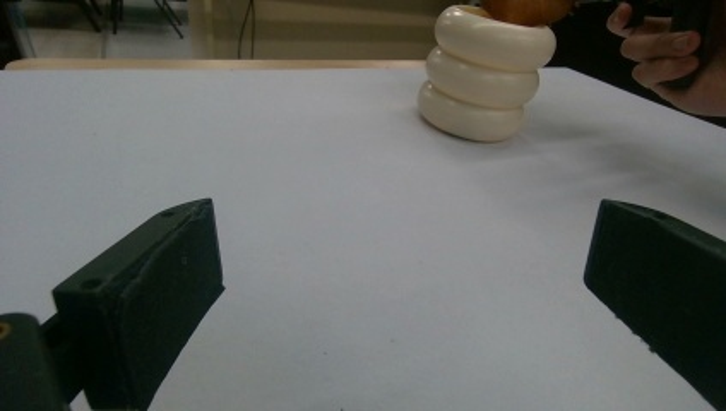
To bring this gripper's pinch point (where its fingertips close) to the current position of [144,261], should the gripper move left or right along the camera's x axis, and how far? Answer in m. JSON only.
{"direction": "left", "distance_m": 0.047}

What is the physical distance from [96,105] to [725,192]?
1.794 feet

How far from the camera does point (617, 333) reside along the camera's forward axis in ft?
0.601

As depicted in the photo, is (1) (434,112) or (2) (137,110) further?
(1) (434,112)

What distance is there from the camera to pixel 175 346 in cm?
7.1

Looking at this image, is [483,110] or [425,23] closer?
[483,110]

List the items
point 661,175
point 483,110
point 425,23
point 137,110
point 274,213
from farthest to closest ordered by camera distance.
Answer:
point 425,23, point 661,175, point 483,110, point 137,110, point 274,213

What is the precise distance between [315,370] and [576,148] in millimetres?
346

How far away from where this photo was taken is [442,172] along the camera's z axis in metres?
0.287

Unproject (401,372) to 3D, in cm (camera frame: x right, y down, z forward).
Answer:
(1.5, 6.7, 14.9)

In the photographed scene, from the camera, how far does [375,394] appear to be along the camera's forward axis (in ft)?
0.462

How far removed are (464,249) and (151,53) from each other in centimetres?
276.9

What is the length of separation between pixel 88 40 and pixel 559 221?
3163mm

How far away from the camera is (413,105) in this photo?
0.397 meters

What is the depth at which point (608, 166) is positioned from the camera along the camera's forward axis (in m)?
0.347

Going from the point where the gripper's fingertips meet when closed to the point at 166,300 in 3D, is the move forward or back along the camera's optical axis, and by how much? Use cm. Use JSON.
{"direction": "back", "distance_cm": 4.4}

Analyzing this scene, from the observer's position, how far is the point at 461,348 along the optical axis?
16.3cm

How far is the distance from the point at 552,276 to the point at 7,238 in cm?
27.5

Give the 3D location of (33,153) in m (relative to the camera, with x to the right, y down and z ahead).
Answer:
(-0.202, -0.032, 0.226)

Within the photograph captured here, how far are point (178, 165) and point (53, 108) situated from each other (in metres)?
0.125

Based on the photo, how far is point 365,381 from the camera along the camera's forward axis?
0.145m

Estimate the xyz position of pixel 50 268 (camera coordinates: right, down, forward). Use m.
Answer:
(-0.137, 0.027, 0.162)

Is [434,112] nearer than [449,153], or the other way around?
[449,153]

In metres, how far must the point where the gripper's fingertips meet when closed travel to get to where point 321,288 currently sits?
0.082

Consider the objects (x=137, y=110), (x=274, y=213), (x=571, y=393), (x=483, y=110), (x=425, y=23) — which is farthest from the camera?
(x=425, y=23)

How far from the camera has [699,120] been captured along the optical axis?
20.44 inches

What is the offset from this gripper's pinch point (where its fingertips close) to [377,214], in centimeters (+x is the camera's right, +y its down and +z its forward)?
(-0.1, 0.4, 12.0)
